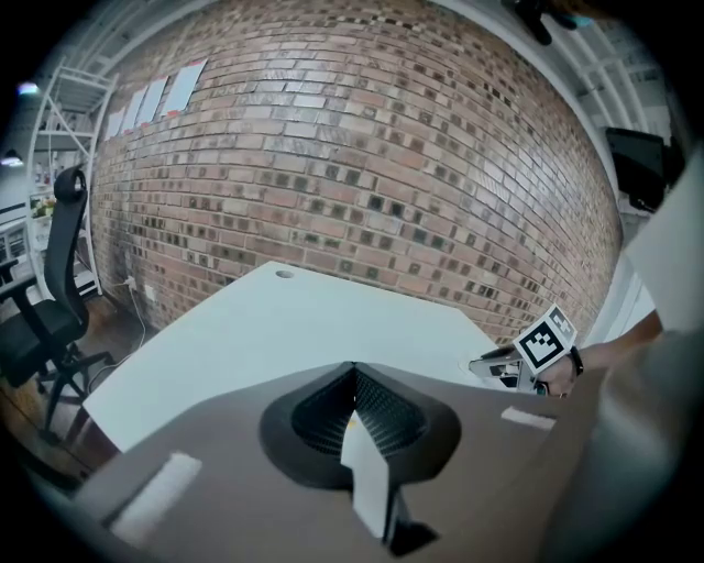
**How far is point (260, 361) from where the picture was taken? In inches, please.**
Roughly 8.0 inches from the viewpoint.

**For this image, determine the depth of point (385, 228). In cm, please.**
It's about 55.2 centimeters away.

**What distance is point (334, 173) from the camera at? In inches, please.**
Depth: 19.2 inches.

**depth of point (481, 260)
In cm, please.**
Looks like 59.0 centimeters.

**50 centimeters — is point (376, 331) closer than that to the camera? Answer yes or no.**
Yes

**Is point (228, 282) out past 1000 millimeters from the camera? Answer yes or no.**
No

